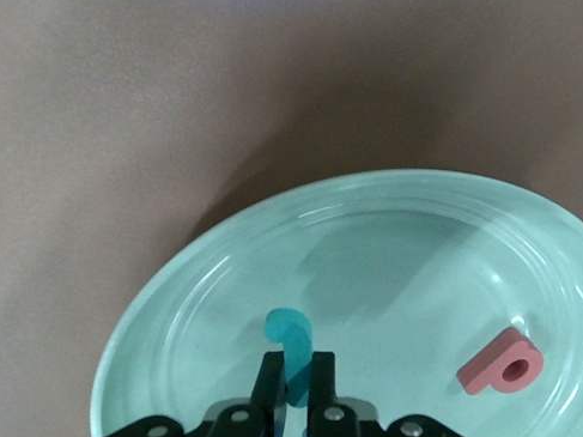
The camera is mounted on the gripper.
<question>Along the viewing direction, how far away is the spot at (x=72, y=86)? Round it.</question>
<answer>Close to 14 cm.</answer>
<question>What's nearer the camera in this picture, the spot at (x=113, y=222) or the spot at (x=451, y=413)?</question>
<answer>The spot at (x=113, y=222), I think.</answer>
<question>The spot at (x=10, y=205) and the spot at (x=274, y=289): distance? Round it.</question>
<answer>They're about 9 cm apart.</answer>
